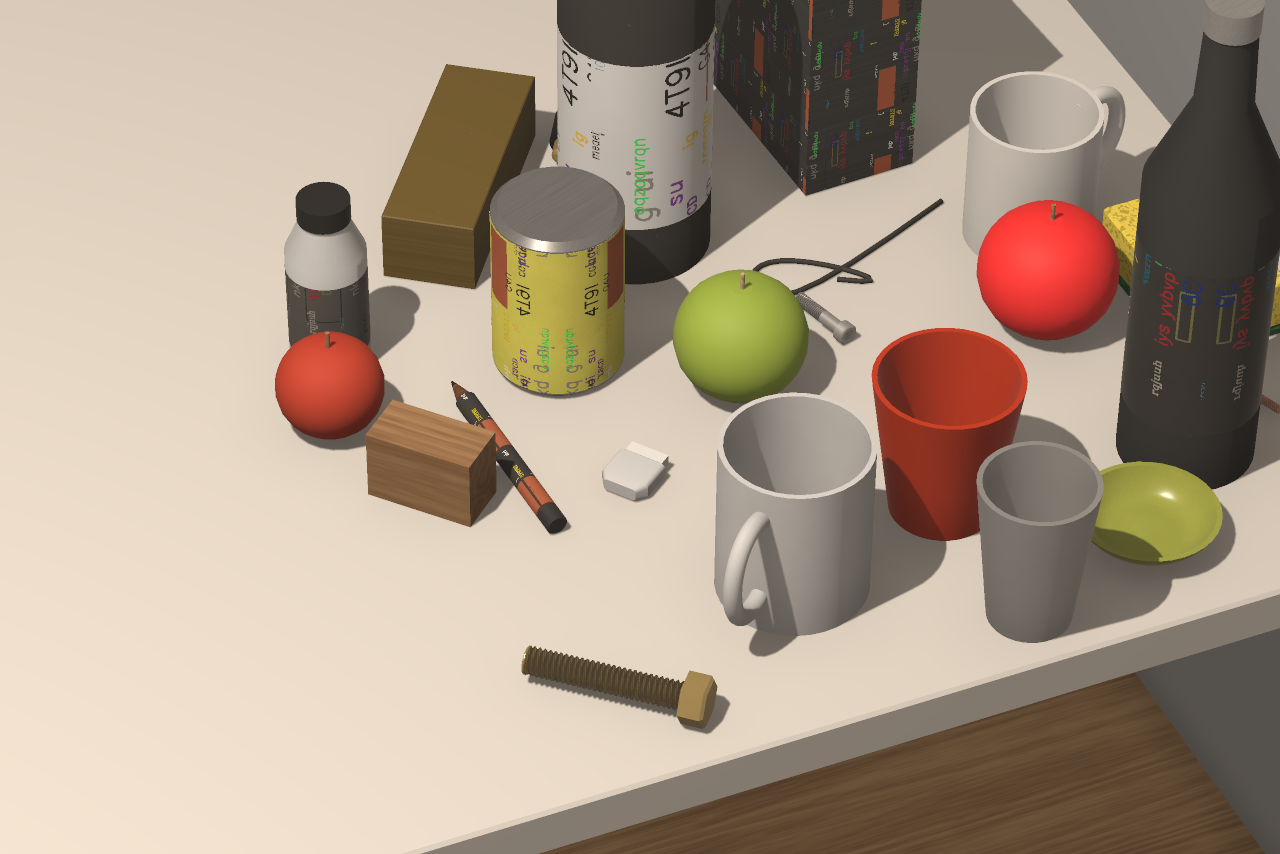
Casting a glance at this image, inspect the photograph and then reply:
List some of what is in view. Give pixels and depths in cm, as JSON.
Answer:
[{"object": "mug", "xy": [794, 514], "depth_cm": 236.3}]

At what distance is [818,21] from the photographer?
2615mm

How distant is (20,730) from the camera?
93.06 inches

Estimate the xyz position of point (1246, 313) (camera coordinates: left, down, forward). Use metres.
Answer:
(-0.319, -0.060, 2.429)

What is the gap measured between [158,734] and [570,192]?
1.273 ft

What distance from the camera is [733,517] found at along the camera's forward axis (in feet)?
7.828

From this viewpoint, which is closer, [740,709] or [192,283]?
[740,709]

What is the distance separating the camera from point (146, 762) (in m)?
2.347

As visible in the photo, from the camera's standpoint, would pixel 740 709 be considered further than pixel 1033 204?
No

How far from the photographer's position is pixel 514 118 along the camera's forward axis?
8.785 ft

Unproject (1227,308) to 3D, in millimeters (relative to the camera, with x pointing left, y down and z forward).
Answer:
(-308, -62, 2421)

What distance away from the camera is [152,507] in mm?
2491

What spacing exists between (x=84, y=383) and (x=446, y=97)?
0.287m

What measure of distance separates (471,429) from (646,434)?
0.371ft

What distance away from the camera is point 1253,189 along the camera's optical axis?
7.812ft

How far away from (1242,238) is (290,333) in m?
0.536

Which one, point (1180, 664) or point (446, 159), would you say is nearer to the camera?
point (446, 159)

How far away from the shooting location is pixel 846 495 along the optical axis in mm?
2365
